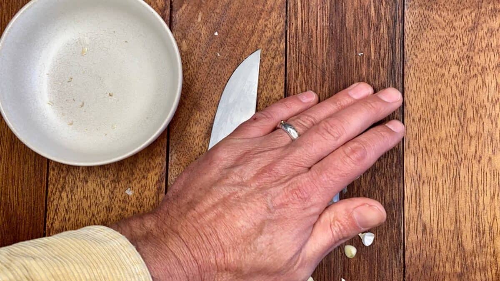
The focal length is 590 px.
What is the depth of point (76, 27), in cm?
46.4
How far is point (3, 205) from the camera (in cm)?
46.5
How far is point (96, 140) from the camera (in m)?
0.457
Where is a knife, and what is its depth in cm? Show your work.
Position in the image: (237, 99)
Edge pixels: (210, 148), (259, 49)
Apparent span = sqrt((259 - 210)^2 + (148 - 49)^2) = 110 px
True span: about 8.3 cm
Depth = focal length * true span / apparent span = 590 * 8.3 / 110 = 44.5 cm
